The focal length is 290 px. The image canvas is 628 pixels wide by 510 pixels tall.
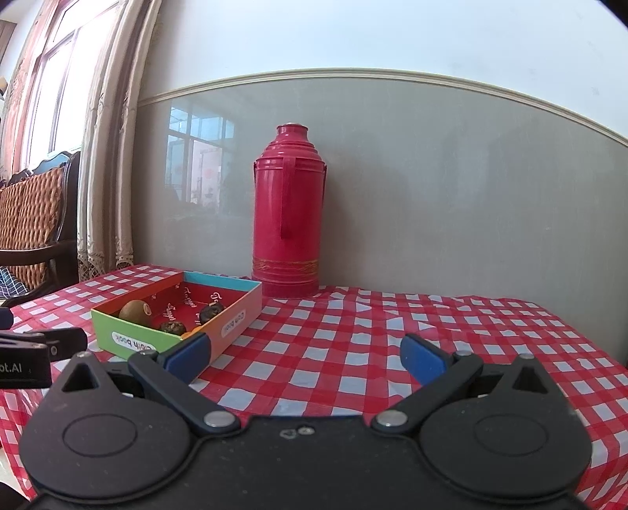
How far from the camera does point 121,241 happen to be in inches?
30.27

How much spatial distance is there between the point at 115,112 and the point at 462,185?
39.96 inches

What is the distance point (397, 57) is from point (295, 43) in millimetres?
277

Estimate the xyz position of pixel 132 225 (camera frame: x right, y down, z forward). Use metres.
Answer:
(-0.576, -0.135, 0.840)

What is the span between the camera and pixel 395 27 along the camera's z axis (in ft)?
1.84

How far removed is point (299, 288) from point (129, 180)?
636 millimetres

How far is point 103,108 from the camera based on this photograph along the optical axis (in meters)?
0.63

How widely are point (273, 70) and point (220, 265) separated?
0.56 metres

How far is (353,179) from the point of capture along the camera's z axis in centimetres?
66.9

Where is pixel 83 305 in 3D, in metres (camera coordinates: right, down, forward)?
(-0.430, 0.076, 0.438)

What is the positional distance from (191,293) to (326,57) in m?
0.67

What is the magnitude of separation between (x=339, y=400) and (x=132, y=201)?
0.89m

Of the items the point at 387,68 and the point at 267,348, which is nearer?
the point at 267,348

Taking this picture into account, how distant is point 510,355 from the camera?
0.35 metres

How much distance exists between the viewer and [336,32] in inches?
23.71

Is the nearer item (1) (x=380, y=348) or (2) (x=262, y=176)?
(1) (x=380, y=348)

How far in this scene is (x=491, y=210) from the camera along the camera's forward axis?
0.60m

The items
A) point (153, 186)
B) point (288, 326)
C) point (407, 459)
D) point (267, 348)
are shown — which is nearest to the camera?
point (407, 459)

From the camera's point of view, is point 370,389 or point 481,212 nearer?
point 370,389

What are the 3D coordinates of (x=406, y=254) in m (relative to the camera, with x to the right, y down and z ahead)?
(0.239, -0.028, 0.669)

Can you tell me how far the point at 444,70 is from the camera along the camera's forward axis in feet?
1.84

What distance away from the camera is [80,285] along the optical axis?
0.54m

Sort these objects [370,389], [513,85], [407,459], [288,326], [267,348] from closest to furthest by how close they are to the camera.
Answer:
[407,459] < [370,389] < [267,348] < [288,326] < [513,85]
